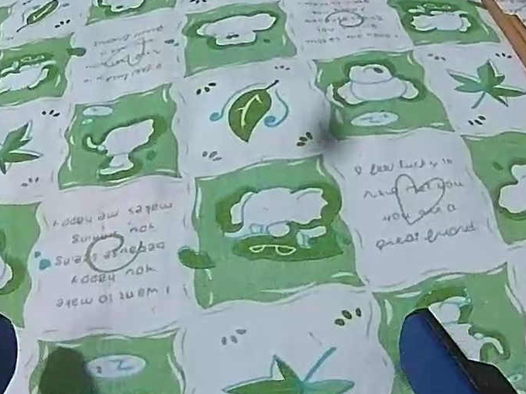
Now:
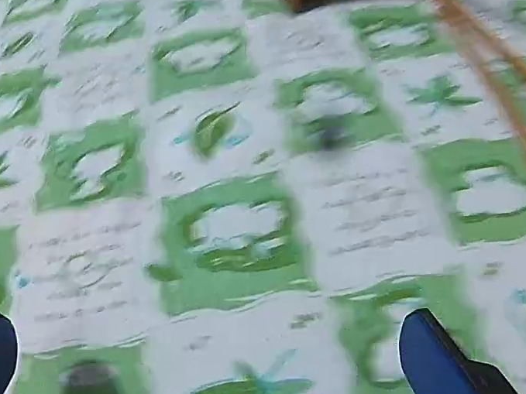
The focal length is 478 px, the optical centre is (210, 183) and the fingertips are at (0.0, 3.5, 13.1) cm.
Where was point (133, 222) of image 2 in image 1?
[165, 203]
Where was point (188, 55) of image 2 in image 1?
[223, 29]
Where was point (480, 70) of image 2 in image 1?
[525, 62]
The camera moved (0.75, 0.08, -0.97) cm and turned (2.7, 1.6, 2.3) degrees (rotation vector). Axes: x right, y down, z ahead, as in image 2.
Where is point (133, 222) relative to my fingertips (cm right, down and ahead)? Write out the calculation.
Match in image 1: (165, 203)
Lens distortion: small
Without the rotation = (165, 203) rotated by (-2.7, -1.6, -2.3) degrees = (153, 228)
Shift in x = 153 - 133 = 20 px
Pixels from centre = 153 - 210 = -57 px
Depth = (focal length * move right - pixels from centre * move ahead) / shift = (478 * 0.75 - (-57) * (-0.97)) / 20 = (358.5 - 55.29) / 20 = 303.21 / 20 = 15.2 cm
Right of the camera = (x - centre x) * depth / focal length = (133 - 210) * 15.2 / 478 = -2.4 cm
Down from the camera = (y - centre y) * depth / focal length = (222 - 183) * 15.2 / 478 = 1.2 cm
From the fingertips = (right, down, depth) - fingertips = (-2.4, 1.2, 15.2) - (0.0, 3.5, 13.1) = (-2.4, -2.3, 2.1) cm
Between the fingers? no
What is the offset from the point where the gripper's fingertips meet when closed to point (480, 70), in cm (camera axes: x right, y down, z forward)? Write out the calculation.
Match in image 1: (525, 62)
Lens distortion: too large to triangulate
Depth: about 17.8 cm
Right of the camera: about 11.7 cm
Down from the camera: about -4.9 cm
From the fingertips = (right, down, depth) - fingertips = (11.7, -4.9, 17.8) - (0.0, 3.5, 13.1) = (11.7, -8.4, 4.7) cm
Between the fingers? no
